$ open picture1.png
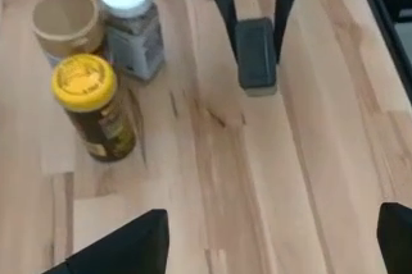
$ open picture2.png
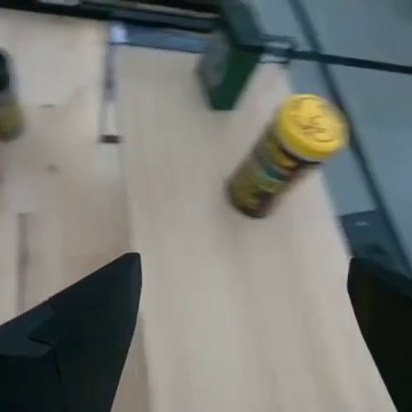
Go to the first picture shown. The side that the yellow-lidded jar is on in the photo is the left.
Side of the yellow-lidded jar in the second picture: right.
